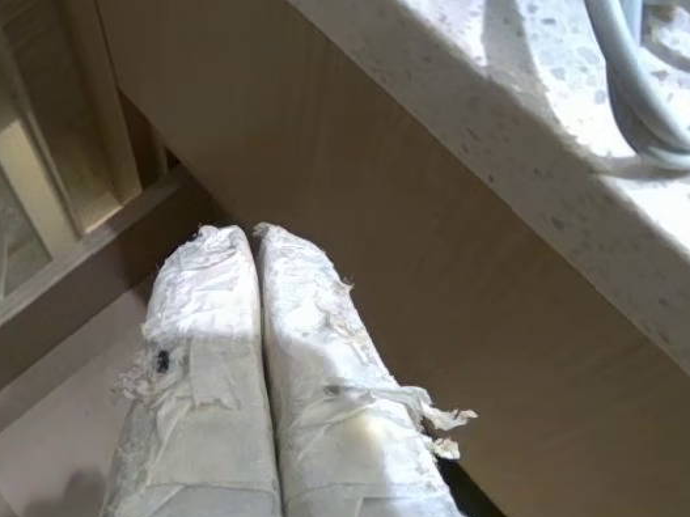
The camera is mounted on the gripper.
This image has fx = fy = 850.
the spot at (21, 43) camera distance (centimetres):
59.9
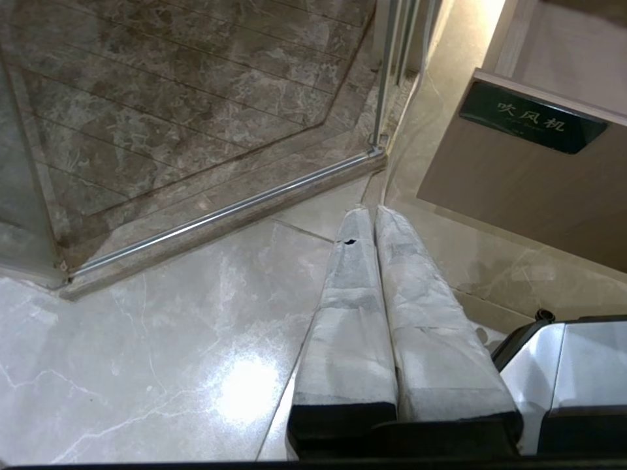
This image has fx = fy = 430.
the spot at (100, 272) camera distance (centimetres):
74.1
